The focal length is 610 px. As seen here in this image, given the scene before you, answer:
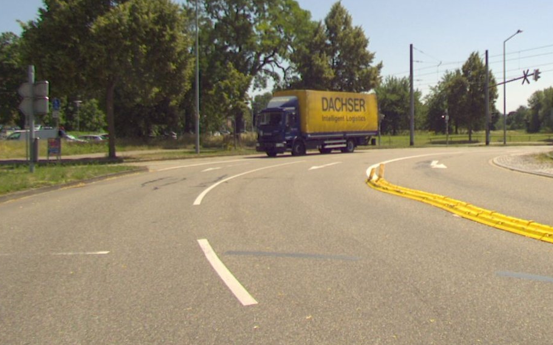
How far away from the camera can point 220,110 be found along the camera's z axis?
61.5 metres

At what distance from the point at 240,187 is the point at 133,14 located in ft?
59.5

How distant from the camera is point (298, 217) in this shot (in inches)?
356

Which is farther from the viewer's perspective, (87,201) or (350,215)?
(87,201)

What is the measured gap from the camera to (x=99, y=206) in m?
11.6

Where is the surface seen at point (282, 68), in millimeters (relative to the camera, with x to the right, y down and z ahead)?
(583, -9036, 54132)

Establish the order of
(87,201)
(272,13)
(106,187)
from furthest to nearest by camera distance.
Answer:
(272,13)
(106,187)
(87,201)

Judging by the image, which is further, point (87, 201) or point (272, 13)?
point (272, 13)

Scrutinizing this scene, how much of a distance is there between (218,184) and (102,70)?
20402 mm

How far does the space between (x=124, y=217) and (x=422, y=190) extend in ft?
17.8

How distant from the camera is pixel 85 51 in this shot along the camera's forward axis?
31667mm

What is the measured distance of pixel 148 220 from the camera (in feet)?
30.8

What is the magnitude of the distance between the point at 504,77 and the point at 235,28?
3071 centimetres

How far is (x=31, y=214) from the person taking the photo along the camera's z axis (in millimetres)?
10820

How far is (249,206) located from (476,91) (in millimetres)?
58643

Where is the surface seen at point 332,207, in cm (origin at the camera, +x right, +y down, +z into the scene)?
(92, 55, 983)

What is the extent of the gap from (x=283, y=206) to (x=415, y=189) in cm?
306

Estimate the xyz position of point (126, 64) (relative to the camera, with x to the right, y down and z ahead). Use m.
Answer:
(-7.19, -5.11, 30.17)

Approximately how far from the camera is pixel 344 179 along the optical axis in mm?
14876

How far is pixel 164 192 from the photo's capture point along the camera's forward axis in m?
13.6

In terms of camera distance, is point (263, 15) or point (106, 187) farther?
point (263, 15)

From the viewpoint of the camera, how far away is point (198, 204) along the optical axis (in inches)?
438

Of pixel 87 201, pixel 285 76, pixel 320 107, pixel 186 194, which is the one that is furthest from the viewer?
pixel 285 76
